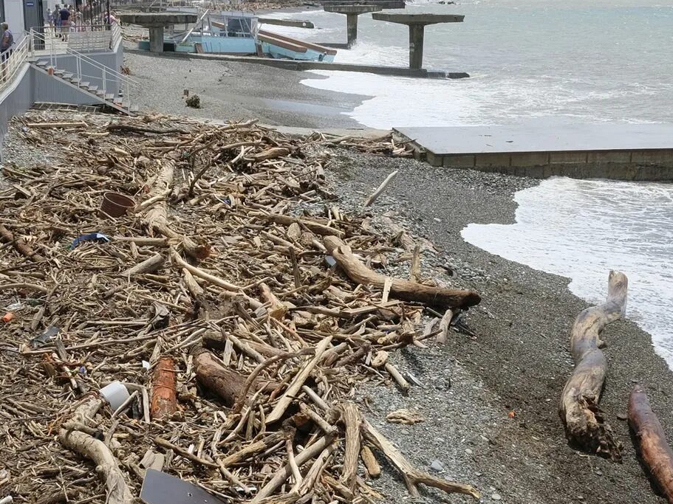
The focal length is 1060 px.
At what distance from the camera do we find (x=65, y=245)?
59.0ft

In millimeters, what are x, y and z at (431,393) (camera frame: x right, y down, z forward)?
(1222, 1848, 13646)

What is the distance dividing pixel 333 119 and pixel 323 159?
17641mm

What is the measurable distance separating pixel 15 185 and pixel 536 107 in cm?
3767

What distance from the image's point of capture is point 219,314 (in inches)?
571

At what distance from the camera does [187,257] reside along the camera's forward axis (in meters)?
17.0

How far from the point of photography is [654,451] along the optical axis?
1307cm

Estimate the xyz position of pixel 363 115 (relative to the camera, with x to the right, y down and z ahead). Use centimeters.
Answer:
(116, -589, 4663)

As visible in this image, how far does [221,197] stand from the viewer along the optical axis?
68.7ft

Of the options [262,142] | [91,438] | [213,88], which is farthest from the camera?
[213,88]

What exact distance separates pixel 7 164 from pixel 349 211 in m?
7.75

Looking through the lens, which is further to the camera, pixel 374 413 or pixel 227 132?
pixel 227 132

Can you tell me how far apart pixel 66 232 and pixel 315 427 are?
8564 millimetres

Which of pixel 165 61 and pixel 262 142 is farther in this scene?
pixel 165 61

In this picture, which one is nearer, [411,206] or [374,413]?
[374,413]

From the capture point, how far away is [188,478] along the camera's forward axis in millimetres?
10207

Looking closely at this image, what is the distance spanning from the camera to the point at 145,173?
2260 centimetres

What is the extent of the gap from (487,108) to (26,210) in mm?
36280

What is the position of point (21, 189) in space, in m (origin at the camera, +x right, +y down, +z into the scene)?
(-6.33, -1.25, 21.14)

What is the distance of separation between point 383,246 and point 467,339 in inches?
142

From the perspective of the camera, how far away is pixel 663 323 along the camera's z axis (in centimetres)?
1874

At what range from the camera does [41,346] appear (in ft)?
43.8

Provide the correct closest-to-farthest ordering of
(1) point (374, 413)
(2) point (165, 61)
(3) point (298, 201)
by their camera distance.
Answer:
(1) point (374, 413)
(3) point (298, 201)
(2) point (165, 61)
